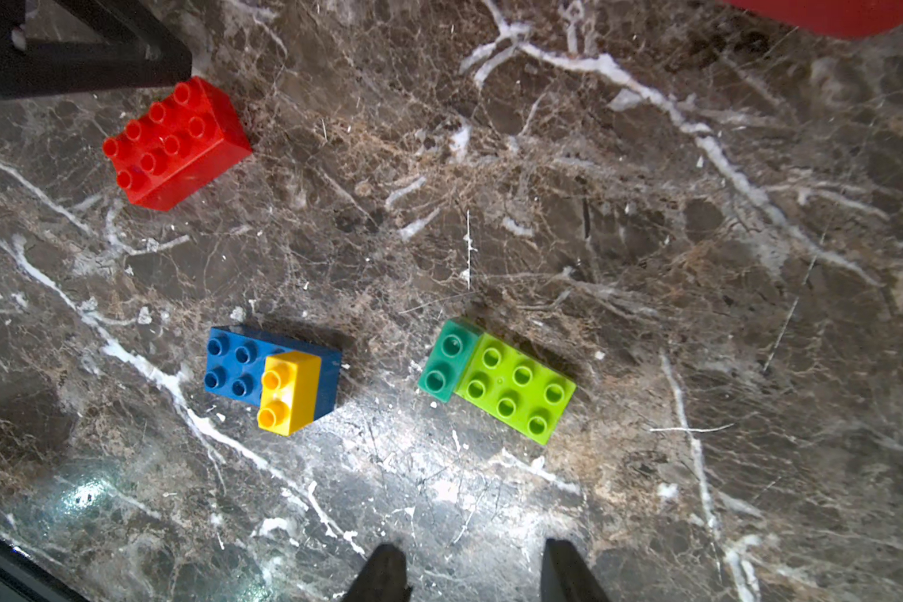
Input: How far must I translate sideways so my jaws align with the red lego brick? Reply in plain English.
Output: My estimate is 14.5 cm to the left.
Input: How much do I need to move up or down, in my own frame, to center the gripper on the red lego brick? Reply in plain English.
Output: Nudge it 8.4 cm up.
